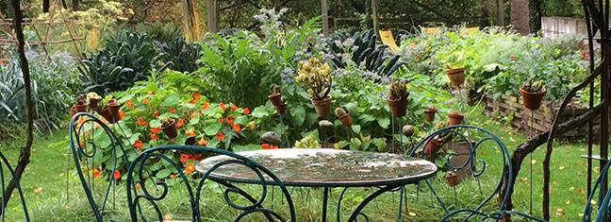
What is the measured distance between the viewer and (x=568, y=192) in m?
4.40

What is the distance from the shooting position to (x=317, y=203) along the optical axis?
11.8ft

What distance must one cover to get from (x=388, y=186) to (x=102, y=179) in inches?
110

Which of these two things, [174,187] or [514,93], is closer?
[174,187]

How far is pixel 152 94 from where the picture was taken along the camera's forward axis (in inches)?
192

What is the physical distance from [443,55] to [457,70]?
571cm

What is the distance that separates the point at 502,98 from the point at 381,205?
3811 millimetres

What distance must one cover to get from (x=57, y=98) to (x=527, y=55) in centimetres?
499

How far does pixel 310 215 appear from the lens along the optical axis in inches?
135

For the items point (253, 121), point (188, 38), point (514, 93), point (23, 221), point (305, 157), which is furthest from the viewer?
point (188, 38)

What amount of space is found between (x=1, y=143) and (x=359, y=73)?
134 inches

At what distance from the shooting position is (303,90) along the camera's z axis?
4809 mm

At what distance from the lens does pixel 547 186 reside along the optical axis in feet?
8.08

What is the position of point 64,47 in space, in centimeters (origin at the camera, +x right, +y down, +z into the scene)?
(-384, -101, 1077)

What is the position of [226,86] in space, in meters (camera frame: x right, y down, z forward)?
(-0.59, -0.18, 5.02)

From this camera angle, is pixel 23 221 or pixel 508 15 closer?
pixel 23 221

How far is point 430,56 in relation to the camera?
397 inches

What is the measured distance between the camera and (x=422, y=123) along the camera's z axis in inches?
190

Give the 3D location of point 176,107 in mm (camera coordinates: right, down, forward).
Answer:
(-911, -27, 4773)

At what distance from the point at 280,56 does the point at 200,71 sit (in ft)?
2.06

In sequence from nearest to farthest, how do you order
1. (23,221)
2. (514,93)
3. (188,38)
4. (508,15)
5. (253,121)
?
1. (23,221)
2. (253,121)
3. (514,93)
4. (188,38)
5. (508,15)

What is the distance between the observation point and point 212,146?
439cm

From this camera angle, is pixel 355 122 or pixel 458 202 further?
pixel 355 122
